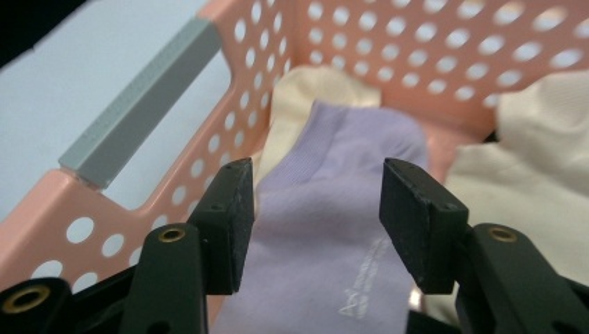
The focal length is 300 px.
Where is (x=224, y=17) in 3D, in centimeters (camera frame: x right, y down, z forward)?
(-3.0, -6.3, 12.8)

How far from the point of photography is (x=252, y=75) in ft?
0.519

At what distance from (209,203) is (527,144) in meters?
0.140

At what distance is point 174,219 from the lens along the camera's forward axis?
13.7 centimetres

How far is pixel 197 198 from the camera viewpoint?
147 mm

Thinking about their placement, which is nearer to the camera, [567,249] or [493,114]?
[567,249]

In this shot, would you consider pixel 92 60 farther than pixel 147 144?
Yes

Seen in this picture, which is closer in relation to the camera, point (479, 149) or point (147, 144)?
point (479, 149)

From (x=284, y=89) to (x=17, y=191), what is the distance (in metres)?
0.195

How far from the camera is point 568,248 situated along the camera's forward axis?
0.123m

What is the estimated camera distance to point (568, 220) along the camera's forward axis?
0.127 metres

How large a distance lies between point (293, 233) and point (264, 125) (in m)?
0.076

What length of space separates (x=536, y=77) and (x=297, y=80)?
0.120m

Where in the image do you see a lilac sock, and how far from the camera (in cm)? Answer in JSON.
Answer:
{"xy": [347, 139], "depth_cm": 15.7}

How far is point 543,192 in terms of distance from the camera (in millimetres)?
133

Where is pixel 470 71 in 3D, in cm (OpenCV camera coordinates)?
(9.0, -4.9, 15.4)

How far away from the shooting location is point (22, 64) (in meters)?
0.278

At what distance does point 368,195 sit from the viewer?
0.455 ft
